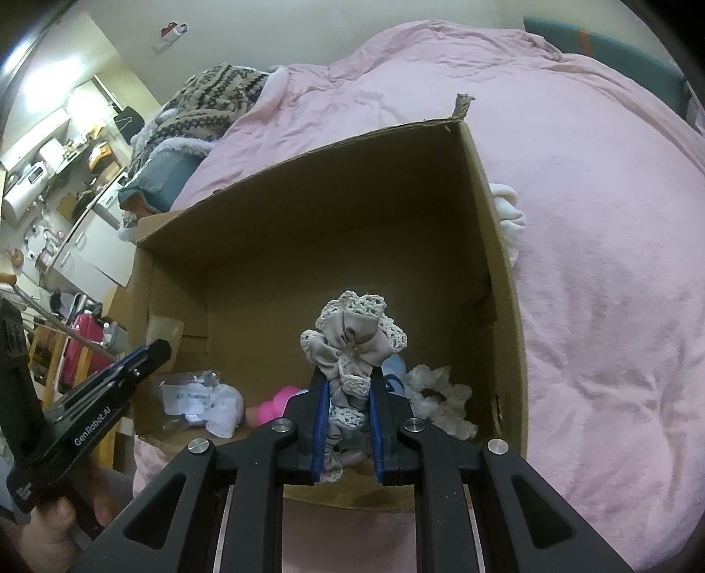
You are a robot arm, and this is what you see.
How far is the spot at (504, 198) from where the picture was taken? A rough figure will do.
8 inches
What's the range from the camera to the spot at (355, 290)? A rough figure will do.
9 inches
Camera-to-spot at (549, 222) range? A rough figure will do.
8 inches
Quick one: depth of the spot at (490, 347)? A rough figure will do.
6 inches
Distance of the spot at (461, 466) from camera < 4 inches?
Yes
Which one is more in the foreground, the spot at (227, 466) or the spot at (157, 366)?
The spot at (227, 466)
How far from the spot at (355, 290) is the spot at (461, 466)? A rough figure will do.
7 inches
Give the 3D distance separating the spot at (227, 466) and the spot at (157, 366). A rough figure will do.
6 inches
